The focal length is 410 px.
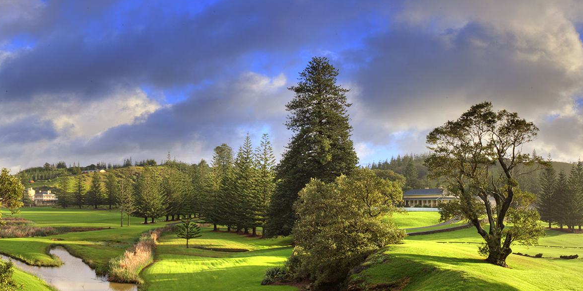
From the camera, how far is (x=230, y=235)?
6486cm

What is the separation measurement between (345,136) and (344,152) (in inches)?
97.9

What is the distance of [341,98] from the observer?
189 feet

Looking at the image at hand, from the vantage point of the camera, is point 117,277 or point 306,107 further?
point 306,107

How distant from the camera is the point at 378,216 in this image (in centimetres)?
2917

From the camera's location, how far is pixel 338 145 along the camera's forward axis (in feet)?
181

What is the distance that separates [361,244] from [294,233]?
5214 millimetres

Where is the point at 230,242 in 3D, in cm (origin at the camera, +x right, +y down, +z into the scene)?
(-777, 1307, 5543)

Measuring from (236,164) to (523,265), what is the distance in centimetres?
5763

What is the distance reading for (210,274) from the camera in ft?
110

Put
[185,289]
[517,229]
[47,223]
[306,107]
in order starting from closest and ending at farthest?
[517,229] < [185,289] < [306,107] < [47,223]

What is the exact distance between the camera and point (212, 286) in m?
30.1

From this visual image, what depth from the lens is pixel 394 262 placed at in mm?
24191

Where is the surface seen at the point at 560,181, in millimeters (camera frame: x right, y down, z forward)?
(49546, 6521, 69497)

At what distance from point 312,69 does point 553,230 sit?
52404 millimetres

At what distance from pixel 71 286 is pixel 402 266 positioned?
974 inches

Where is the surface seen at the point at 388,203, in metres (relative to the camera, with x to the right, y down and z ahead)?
(7.38, 4.39, 29.83)

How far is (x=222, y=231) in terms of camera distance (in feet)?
237

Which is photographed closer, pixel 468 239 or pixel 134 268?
pixel 134 268

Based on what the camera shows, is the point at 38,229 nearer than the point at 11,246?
No

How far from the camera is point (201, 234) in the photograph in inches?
2552

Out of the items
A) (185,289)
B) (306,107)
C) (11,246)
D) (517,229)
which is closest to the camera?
(517,229)

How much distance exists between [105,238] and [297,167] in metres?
25.5
